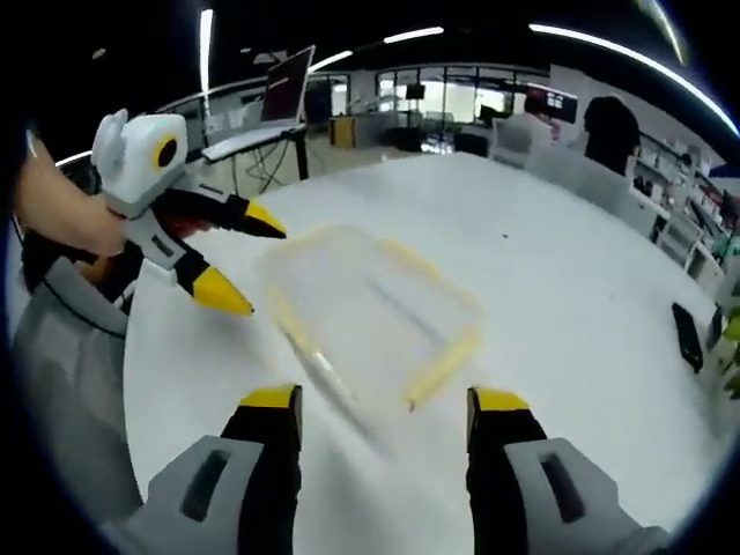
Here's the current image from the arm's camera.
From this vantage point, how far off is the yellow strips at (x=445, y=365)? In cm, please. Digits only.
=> 19.6
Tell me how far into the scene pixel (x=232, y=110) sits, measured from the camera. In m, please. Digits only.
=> 3.457
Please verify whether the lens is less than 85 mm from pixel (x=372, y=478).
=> no
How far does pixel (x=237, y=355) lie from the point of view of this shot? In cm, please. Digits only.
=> 20.0
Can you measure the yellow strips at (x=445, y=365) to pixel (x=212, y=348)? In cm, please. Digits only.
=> 22.9
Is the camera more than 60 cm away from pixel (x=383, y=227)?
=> no
